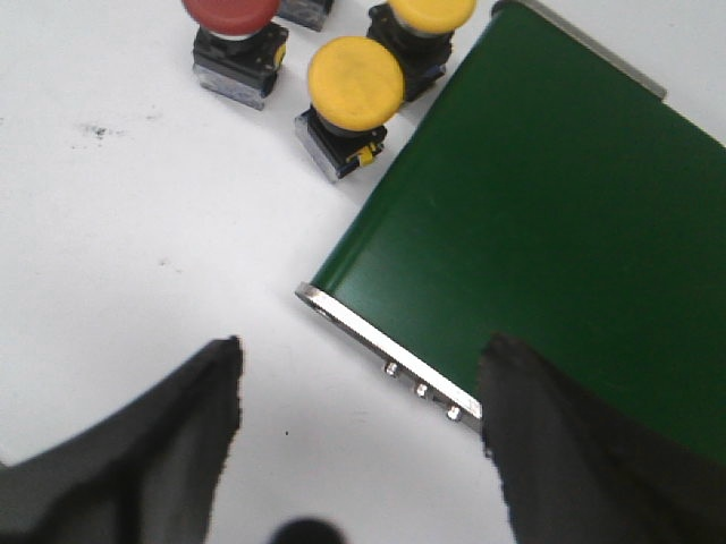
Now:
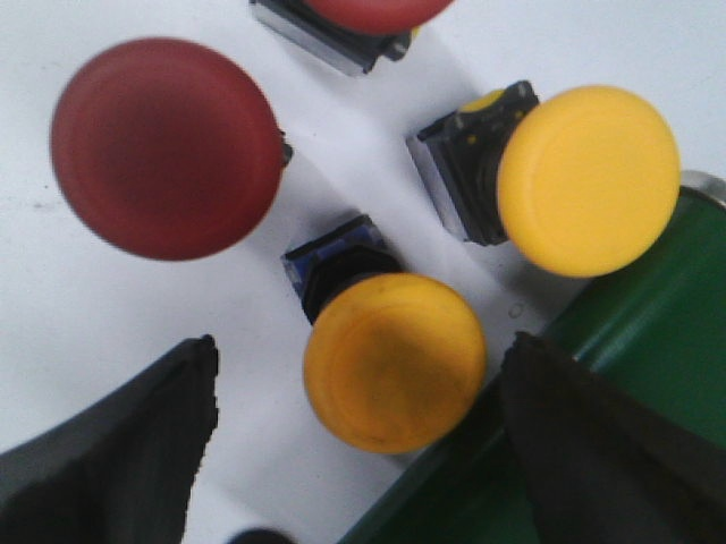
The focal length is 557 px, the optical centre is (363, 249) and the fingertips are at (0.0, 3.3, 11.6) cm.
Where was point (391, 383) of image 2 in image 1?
[352, 81]
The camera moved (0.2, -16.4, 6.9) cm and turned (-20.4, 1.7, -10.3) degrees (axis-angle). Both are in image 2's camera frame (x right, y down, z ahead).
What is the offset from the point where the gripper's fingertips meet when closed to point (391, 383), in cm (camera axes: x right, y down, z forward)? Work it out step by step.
Match in image 1: (352, 81)
Lens distortion: small
Without the rotation = (352, 81) rotated by (20.4, -1.7, 10.3) degrees = (388, -173)
Shift in y = -173 - 383 = -556 px
Pixels from centre = -173 - 249 = -422 px
Depth = (focal length × move down - pixels from centre × move ahead) / shift = (557 × (-16.4) - (-422) × 6.9) / (-556) = (-9134.8 - (-2911.8)) / (-556) = -6223 / (-556) = 11.2 cm
Right of the camera = (x - centre x) × depth / focal length = (391 - 363) × 11.2 / 557 = 0.6 cm
Down from the camera = (y - centre y) × depth / focal length = (383 - 249) × 11.2 / 557 = 2.7 cm
Offset = (right, down, depth) - fingertips = (0.6, 2.7, 11.2) - (0.0, 3.3, 11.6) = (0.6, -0.6, -0.4) cm
Between the fingers? yes
